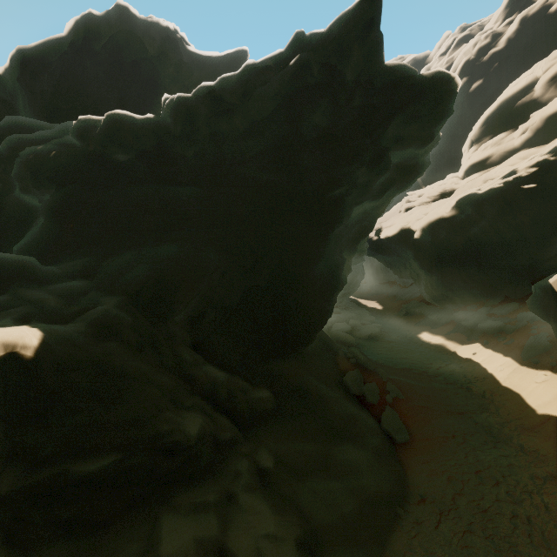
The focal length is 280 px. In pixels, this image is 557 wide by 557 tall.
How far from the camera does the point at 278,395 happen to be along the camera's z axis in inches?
436

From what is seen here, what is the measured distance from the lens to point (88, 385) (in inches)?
261

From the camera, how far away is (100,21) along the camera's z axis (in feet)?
116

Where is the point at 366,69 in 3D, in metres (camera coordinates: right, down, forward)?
(4.04, -9.58, 12.75)

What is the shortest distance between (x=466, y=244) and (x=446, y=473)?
19630mm

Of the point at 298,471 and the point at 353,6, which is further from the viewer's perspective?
the point at 353,6

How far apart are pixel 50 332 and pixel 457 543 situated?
1186cm

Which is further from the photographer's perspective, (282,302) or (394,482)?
(282,302)

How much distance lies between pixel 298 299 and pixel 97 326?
739 cm

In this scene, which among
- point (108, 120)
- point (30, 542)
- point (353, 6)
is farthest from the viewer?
point (108, 120)

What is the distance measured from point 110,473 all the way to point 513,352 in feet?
67.4

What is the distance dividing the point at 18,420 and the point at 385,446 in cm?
1088

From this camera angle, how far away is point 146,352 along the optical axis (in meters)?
9.05

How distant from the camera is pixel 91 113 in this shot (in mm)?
35031

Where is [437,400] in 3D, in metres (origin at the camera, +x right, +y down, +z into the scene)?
(7.76, 5.98, 13.61)

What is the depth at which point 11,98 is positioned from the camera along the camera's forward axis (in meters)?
39.1

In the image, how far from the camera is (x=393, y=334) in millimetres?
24641

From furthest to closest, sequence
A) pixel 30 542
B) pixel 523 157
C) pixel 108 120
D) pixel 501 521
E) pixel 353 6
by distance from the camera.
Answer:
pixel 523 157 > pixel 108 120 > pixel 353 6 > pixel 501 521 > pixel 30 542

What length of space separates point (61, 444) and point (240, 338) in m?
6.66

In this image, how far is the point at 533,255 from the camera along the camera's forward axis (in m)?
20.0

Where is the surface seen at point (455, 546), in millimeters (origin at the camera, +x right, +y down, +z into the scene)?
(4760, 7192, 7484)

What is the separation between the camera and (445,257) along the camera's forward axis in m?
25.4

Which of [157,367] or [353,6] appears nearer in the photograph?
[157,367]
